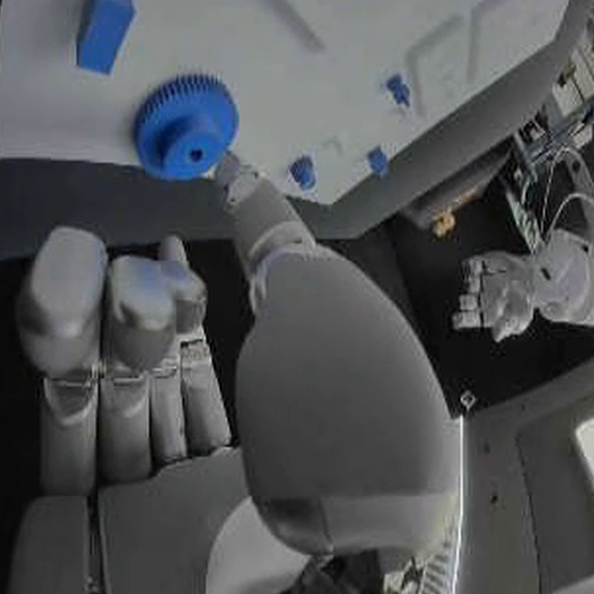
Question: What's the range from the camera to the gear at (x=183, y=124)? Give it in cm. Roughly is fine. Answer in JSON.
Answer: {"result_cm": 11}

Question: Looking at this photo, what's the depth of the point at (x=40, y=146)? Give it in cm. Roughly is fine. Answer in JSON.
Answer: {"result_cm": 8}

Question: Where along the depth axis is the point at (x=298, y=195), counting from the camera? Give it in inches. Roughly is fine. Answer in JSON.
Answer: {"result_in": 12}

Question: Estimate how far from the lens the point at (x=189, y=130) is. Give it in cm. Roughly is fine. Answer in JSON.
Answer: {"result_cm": 11}

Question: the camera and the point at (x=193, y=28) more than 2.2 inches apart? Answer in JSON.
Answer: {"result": true}

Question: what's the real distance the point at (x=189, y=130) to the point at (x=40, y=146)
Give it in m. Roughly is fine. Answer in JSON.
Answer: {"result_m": 0.08}

